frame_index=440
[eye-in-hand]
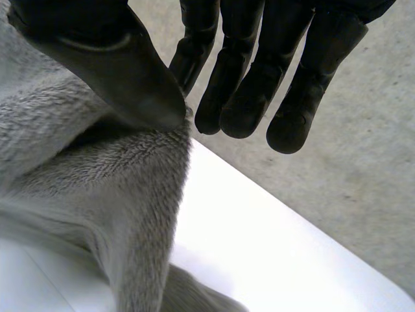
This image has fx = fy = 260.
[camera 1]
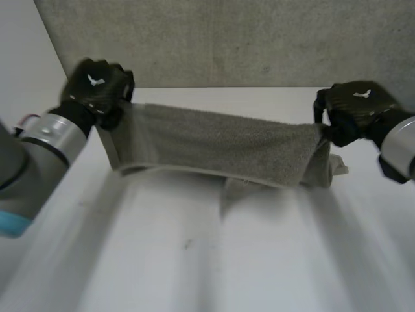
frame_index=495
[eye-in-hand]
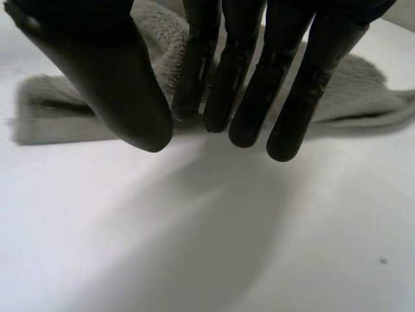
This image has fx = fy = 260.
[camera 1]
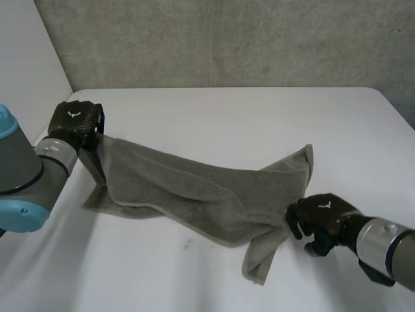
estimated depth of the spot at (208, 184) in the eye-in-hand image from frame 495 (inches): 10.0
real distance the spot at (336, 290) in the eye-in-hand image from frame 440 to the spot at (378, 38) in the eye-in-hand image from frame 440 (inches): 20.1
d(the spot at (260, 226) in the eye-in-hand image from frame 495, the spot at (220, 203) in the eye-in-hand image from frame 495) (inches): 1.7
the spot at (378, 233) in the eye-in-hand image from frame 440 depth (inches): 23.2
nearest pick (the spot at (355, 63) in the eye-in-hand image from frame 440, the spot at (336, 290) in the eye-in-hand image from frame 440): spot at (336, 290) in the eye-in-hand image from frame 440
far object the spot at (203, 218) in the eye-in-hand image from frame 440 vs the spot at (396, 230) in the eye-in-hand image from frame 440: spot at (396, 230) in the eye-in-hand image from frame 440
